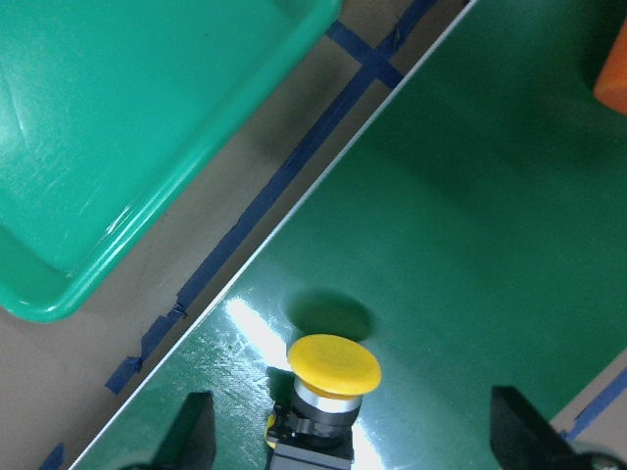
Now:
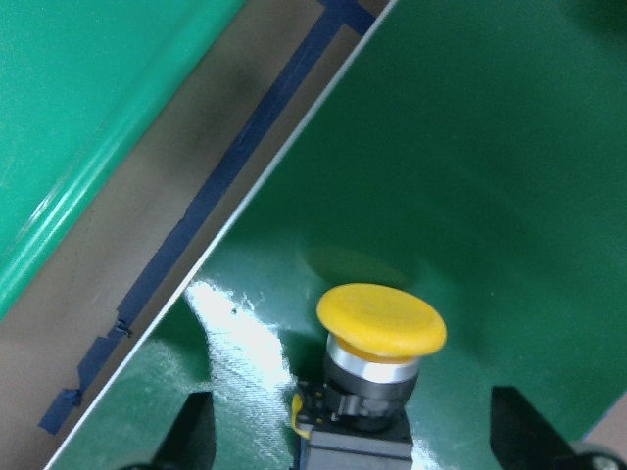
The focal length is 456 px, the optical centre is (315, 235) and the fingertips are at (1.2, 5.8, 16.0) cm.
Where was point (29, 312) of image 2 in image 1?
[108, 292]
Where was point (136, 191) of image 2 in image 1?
[201, 201]
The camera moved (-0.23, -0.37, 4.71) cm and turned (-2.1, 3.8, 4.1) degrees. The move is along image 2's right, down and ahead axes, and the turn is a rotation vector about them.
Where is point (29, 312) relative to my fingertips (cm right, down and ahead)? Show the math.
Match in image 1: (108, 292)
Lens distortion: small
Corrected for the turn = (108, 292) rotated by (2.1, -3.8, -4.1) degrees = (76, 293)
Shift in x = 76 − 29 = 47 px
Pixels from centre = 76 − 315 = -239 px
Depth = (focal length × move right − pixels from centre × move ahead) / shift = (456 × (-0.23) − (-239) × 4.71) / 47 = (-104.88 − (-1125.69)) / 47 = 1020.81 / 47 = 21.7 cm
Right of the camera = (x − centre x) × depth / focal length = (29 − 315) × 21.7 / 456 = -13.6 cm
Down from the camera = (y − centre y) × depth / focal length = (312 − 235) × 21.7 / 456 = 3.7 cm
From the fingertips = (right, down, depth) − fingertips = (-13.6, 3.7, 21.7) − (1.2, 5.8, 16.0) = (-14.8, -2.1, 5.7) cm
Between the fingers? no
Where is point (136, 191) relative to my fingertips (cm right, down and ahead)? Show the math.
Match in image 1: (201, 201)
Lens distortion: small
Corrected for the turn = (201, 201) rotated by (2.1, -3.8, -4.1) degrees = (165, 193)
Shift in x = 165 − 136 = 29 px
Pixels from centre = 165 − 315 = -150 px
Depth = (focal length × move right − pixels from centre × move ahead) / shift = (456 × (-0.23) − (-150) × 4.71) / 29 = (-104.88 − (-706.5)) / 29 = 601.62 / 29 = 20.7 cm
Right of the camera = (x − centre x) × depth / focal length = (136 − 315) × 20.7 / 456 = -8.1 cm
Down from the camera = (y − centre y) × depth / focal length = (191 − 235) × 20.7 / 456 = -2.0 cm
From the fingertips = (right, down, depth) − fingertips = (-8.1, -2.0, 20.7) − (1.2, 5.8, 16.0) = (-9.3, -7.8, 4.7) cm
Between the fingers? no
